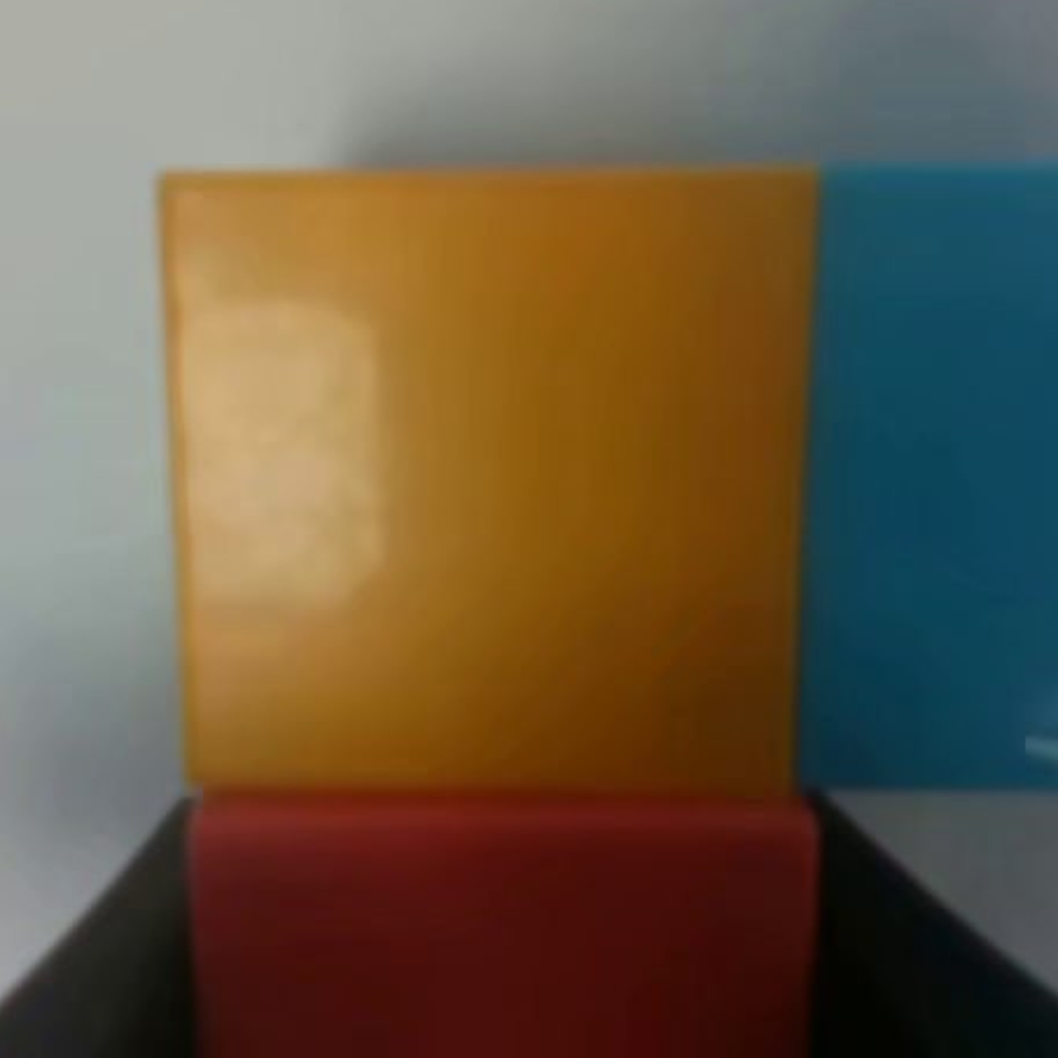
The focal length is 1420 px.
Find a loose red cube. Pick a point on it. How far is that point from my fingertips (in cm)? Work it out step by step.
Where the fingertips would meet: pixel (461, 853), depth ≈ 12.0 cm
Loose red cube: pixel (503, 921), depth ≈ 11.0 cm
Forward = object depth - fingertip depth = 11.0 - 12.0 = -1.0 cm
Right of the fingertips ≈ 0.3 cm
Down from the fingertips ≈ 0.3 cm
Total distance = sqrt(forward^2 + right^2 + down^2) = sqrt((-1.0)^2 + 0.3^2 + 0.3^2) = 1.1 cm
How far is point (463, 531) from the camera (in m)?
0.109
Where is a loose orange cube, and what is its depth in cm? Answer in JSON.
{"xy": [486, 486], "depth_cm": 10.8}
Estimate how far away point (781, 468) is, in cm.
10.8
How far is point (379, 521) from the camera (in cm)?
10.9
